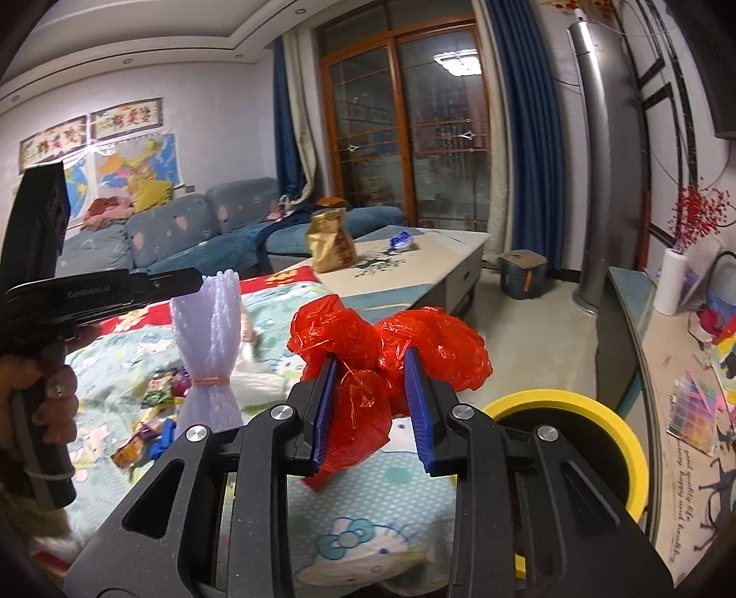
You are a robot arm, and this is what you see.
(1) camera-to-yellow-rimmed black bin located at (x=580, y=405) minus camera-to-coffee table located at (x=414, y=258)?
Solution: -3.1 ft
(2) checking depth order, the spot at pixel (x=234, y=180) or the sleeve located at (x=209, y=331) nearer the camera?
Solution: the sleeve located at (x=209, y=331)
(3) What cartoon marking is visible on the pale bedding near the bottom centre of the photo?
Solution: A white cat face with a bow
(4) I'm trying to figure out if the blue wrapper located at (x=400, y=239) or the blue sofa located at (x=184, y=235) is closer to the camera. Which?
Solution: the blue wrapper
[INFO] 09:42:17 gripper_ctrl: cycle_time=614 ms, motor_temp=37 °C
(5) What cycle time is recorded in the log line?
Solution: 614 ms
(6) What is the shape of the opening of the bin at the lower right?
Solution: Round
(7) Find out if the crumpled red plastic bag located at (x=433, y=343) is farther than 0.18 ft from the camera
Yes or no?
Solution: yes
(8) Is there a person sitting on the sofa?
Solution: No, the sofa is unoccupied.
